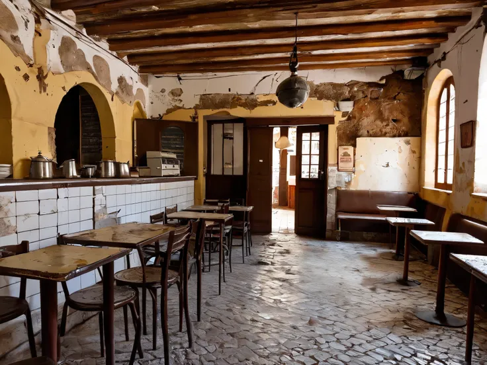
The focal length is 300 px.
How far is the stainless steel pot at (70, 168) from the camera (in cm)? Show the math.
Opposite edges: (69, 159), (69, 178)
Physical span ~ 22.7 cm
Span in the image = 178 - 159 = 19 px
Depth = focal length * physical span / span in the image = 300 * 22.7 / 19 = 358.4 cm
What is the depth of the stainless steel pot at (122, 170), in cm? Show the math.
Opposite edges: (121, 162), (121, 178)
Physical span ~ 22.5 cm
Span in the image = 178 - 162 = 16 px
Depth = focal length * physical span / span in the image = 300 * 22.5 / 16 = 421.9 cm
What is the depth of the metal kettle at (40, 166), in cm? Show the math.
Opposite edges: (40, 150), (40, 178)
Physical span ~ 29.9 cm
Span in the image = 178 - 150 = 28 px
Depth = focal length * physical span / span in the image = 300 * 29.9 / 28 = 320.4 cm
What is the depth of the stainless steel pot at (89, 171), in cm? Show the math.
Opposite edges: (80, 171), (96, 171)
Physical span ~ 20.2 cm
Span in the image = 96 - 80 = 16 px
Depth = focal length * physical span / span in the image = 300 * 20.2 / 16 = 378.8 cm
